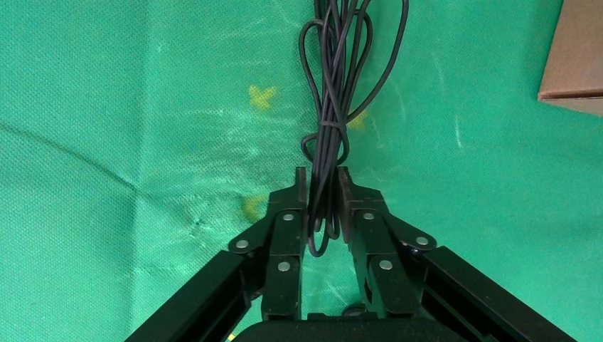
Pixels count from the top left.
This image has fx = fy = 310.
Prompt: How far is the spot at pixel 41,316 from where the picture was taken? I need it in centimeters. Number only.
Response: 15.0

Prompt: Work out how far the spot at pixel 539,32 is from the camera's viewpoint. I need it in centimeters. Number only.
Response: 19.5

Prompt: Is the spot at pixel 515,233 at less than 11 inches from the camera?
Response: Yes

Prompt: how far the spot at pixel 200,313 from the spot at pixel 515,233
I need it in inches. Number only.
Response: 9.2

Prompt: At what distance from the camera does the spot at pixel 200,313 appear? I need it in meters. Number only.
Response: 0.075

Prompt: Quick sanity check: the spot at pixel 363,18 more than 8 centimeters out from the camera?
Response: Yes

